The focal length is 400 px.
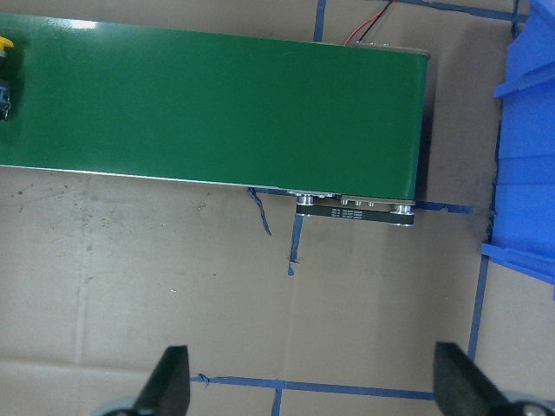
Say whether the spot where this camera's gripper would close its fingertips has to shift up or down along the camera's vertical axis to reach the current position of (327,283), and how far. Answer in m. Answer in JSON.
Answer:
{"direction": "down", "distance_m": 0.035}

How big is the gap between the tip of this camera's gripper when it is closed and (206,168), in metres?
0.282

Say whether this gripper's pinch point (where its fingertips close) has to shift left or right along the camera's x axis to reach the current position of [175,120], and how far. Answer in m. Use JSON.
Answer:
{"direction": "left", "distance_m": 0.117}

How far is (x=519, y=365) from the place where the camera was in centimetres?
51.0

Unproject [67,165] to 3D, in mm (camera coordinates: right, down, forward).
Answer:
(-213, -43, 404)

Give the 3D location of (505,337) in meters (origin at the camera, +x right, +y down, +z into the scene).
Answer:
(0.285, 0.164, 0.507)

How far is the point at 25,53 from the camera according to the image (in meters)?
0.402

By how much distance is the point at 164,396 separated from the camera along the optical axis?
115 millimetres

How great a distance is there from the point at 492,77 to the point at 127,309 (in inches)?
20.65

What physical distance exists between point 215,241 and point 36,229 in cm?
21.1

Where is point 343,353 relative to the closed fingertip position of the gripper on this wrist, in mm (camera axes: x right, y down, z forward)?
(68, 122, 339)

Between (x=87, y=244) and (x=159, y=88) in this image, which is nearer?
(x=159, y=88)

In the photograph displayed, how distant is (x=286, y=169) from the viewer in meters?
0.414

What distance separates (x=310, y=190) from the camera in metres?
0.415

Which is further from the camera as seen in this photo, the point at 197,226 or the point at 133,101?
the point at 197,226

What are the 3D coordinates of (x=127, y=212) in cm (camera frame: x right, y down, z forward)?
(-18.0, 0.6, 47.9)

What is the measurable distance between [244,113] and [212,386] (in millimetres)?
331

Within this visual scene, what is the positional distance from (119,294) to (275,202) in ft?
0.714

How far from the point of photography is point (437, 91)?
48.6 cm

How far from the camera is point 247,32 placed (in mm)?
473

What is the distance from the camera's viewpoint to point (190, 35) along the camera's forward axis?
40.4 cm

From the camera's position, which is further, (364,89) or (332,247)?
(332,247)

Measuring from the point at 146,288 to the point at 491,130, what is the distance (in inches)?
18.09

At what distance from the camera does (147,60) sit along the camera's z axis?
40.5 cm

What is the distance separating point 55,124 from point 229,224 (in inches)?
8.31
